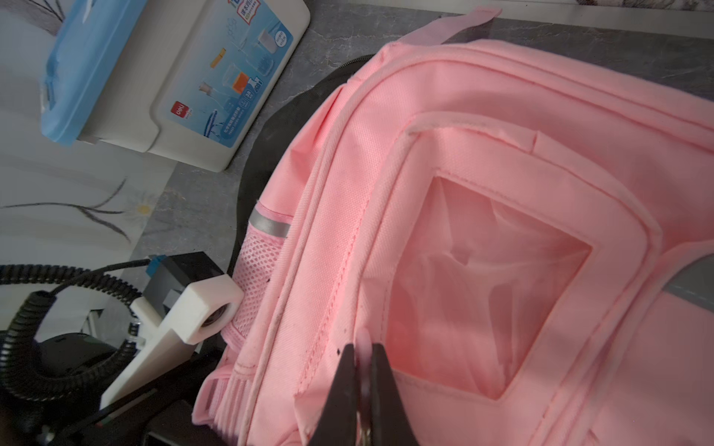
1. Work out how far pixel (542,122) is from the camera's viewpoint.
11.0 centimetres.
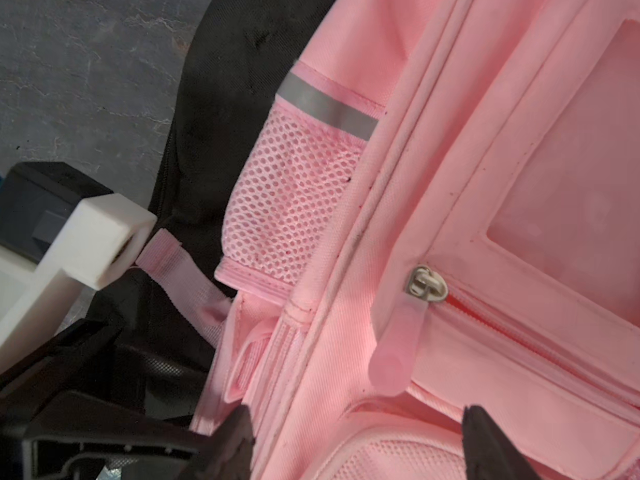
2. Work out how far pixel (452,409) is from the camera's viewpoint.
12.7 centimetres.
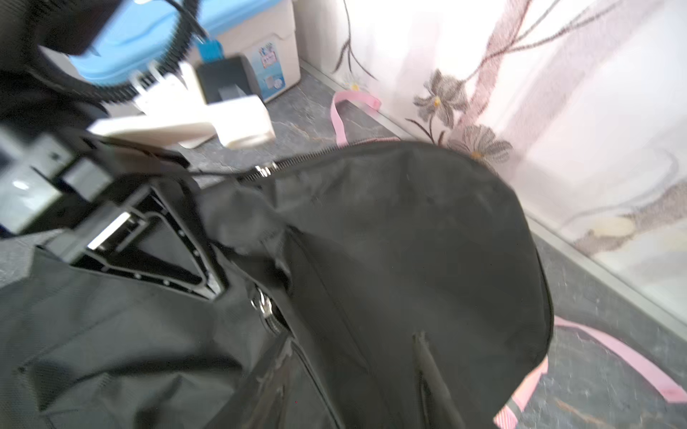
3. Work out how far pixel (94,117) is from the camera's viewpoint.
14.2 centimetres.
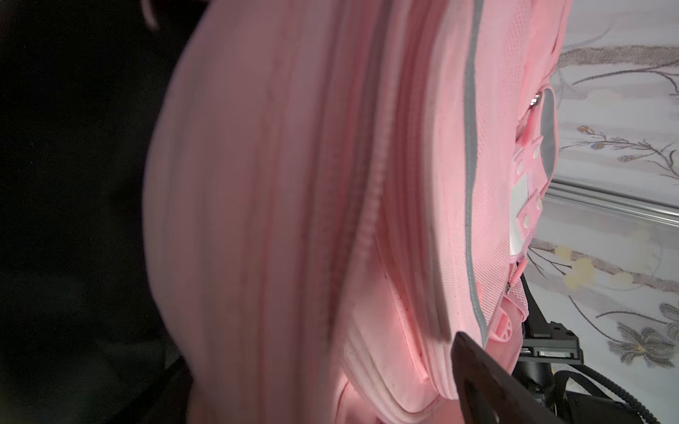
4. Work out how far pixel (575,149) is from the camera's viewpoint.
57.0 centimetres.
